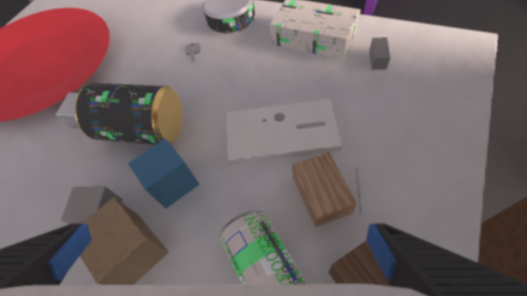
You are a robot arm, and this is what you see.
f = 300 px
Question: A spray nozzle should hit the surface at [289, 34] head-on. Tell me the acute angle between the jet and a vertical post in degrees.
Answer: Approx. 90°

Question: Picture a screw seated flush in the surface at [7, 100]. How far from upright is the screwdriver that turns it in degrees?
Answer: Approx. 14°

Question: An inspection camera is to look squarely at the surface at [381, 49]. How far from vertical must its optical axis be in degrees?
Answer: Approx. 0°

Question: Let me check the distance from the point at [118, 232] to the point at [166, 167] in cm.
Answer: Approx. 7.9 cm

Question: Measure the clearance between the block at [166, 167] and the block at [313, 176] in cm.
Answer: Approx. 11.4 cm

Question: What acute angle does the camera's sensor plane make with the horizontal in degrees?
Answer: Approx. 33°

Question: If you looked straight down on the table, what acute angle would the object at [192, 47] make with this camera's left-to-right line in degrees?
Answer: Approx. 85°

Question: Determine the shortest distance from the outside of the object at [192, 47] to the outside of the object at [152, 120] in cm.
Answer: Approx. 10.3 cm

